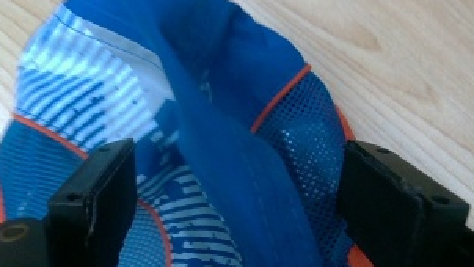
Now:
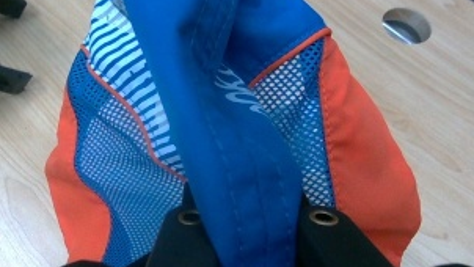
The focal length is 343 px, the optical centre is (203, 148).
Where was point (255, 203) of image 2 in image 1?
moved
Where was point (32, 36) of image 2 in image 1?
out of view
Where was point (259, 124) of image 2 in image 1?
moved
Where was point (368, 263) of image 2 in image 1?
on the gripper
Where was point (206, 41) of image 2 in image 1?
moved
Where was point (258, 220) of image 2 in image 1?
moved
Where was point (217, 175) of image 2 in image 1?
moved
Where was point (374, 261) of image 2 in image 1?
on the gripper
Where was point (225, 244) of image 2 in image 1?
moved
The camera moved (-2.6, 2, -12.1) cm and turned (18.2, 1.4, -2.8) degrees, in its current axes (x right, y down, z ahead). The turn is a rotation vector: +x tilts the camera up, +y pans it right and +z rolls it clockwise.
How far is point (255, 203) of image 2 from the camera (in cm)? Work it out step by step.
Match in image 1: it moved, so can't triangulate
Depth by eye ≈ 7.1 cm
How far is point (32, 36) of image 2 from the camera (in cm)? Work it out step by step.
Match in image 1: out of view, so can't triangulate
Depth by eye ≈ 33.5 cm
